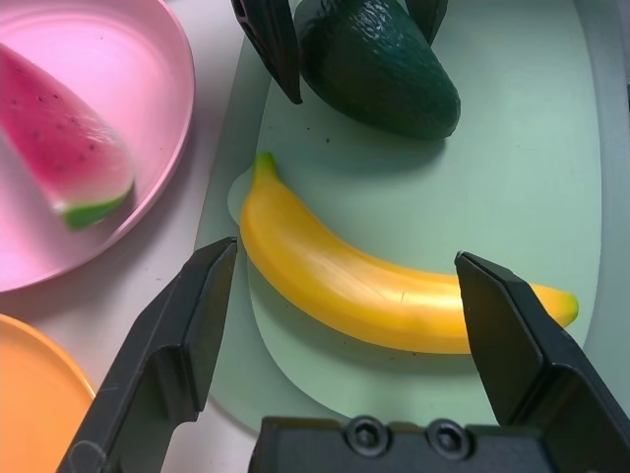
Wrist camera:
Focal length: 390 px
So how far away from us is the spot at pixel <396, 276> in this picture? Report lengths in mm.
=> Somewhere near 163mm.
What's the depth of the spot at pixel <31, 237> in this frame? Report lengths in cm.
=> The camera is 20.7cm from the spot at pixel <31, 237>.
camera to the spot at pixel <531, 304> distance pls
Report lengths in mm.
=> It's roughly 91mm from the lens.
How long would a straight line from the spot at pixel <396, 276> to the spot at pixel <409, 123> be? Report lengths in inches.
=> It comes to 3.1in.
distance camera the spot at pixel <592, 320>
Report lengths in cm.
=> Roughly 17.8cm.
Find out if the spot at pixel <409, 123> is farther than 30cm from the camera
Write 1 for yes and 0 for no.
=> 0
